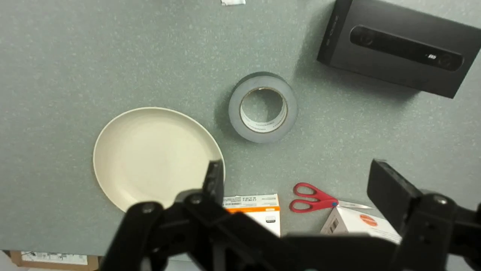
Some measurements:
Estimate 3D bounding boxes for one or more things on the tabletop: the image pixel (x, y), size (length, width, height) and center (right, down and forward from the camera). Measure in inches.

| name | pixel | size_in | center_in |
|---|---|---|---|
| roll of gray tape | [273, 130] | [4.6, 4.3, 2.1] | [1.5, -2.0, 18.9] |

